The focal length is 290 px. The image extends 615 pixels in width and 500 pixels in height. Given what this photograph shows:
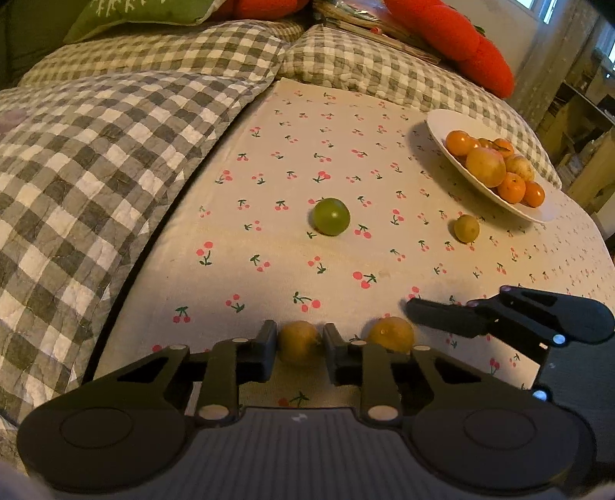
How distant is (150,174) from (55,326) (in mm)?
118

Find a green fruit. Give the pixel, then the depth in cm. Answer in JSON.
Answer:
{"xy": [331, 216], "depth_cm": 20.4}

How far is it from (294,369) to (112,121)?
216 millimetres

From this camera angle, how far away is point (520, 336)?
115 mm

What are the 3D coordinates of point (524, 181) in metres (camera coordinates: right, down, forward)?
(0.260, -0.085, 0.265)

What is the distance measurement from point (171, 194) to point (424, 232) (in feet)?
0.69

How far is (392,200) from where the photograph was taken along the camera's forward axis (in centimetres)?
25.7

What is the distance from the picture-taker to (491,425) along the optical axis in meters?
0.04

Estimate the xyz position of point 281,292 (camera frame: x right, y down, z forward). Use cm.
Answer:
(-1.7, 2.7, 18.1)

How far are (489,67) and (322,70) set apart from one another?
1.193 feet

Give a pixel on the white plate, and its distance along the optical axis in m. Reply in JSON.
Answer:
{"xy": [442, 126], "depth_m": 0.319}

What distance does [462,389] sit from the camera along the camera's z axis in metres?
0.06

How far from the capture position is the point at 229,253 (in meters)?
0.19

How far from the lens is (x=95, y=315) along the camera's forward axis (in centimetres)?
12.4

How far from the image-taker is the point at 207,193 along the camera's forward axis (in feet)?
0.71

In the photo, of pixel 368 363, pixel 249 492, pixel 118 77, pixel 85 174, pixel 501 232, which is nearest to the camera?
pixel 249 492

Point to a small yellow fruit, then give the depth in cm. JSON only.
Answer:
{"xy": [466, 228], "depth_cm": 23.4}

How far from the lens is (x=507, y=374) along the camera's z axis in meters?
0.17

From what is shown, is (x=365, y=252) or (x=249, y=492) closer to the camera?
(x=249, y=492)

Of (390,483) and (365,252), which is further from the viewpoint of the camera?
(365,252)
